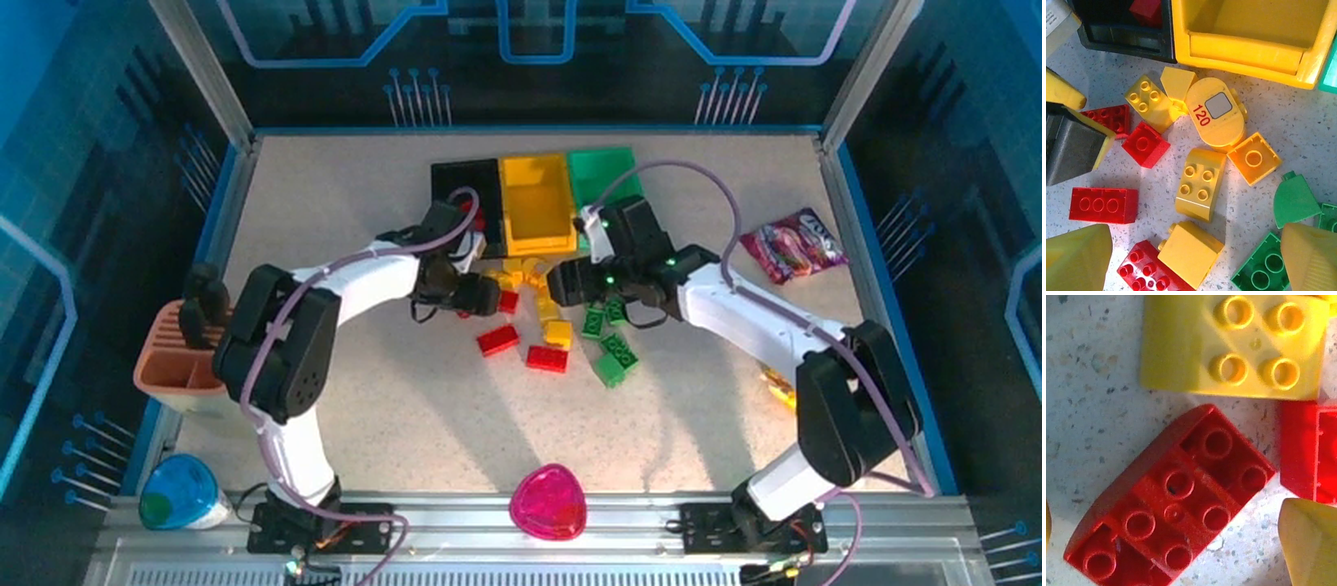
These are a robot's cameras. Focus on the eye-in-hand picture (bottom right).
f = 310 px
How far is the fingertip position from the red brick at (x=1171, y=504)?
4 millimetres
